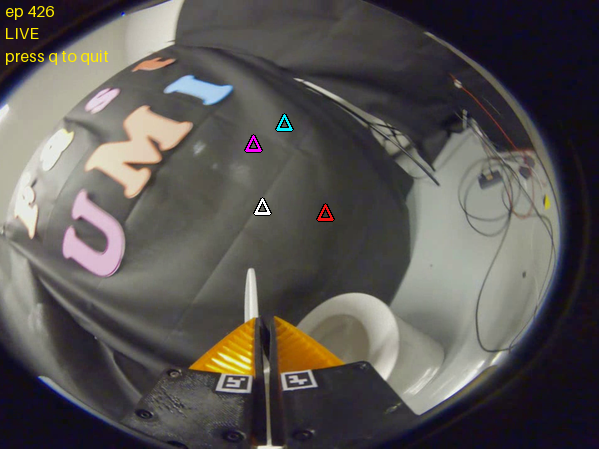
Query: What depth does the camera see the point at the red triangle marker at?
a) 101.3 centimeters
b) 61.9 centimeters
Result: b)
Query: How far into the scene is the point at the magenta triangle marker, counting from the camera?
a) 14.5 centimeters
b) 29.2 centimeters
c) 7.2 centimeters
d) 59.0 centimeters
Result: d)
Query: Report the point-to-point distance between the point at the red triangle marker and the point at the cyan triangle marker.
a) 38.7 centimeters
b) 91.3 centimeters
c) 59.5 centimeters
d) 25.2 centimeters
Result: a)
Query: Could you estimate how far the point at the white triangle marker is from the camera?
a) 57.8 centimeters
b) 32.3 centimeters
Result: a)
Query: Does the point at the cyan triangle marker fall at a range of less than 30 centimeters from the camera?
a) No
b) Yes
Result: a)
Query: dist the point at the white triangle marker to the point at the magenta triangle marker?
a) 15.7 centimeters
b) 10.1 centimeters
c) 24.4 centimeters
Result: c)
